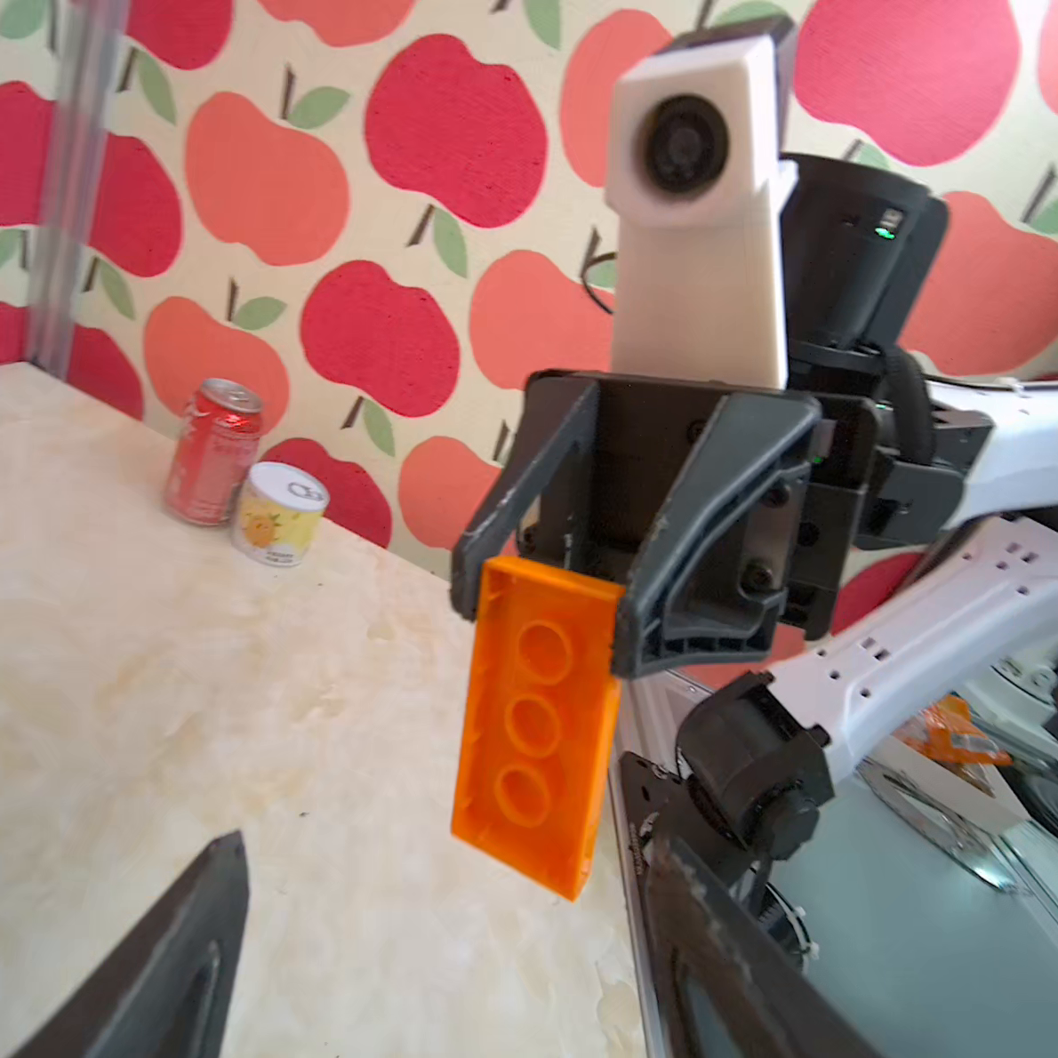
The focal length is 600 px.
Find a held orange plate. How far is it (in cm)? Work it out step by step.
Pixel: (537, 731)
Edges: (521, 873), (559, 569)
Apparent size = √((559 − 521)² + (873 − 569)²) = 306 px
Real size ≈ 6.0 cm
Depth = focal length × real size ÷ apparent size = 600 × 6.0 ÷ 306 = 11.8 cm
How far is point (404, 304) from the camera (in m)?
0.653
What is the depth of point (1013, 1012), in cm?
50.0
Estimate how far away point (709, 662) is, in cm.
15.1
